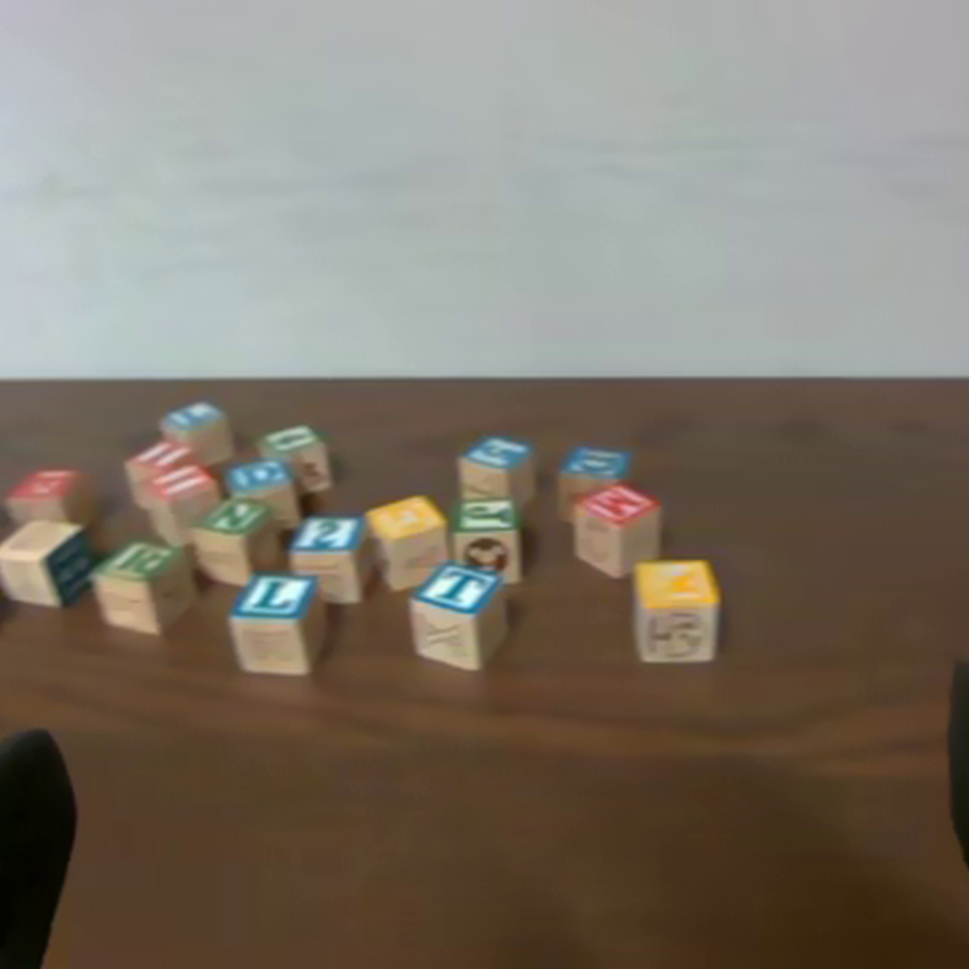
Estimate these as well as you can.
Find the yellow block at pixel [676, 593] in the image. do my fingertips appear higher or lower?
lower
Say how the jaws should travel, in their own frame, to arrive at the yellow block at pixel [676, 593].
right by 74mm / down by 118mm / forward by 233mm
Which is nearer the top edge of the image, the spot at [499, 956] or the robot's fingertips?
the robot's fingertips
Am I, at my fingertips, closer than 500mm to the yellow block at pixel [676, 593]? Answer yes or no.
yes
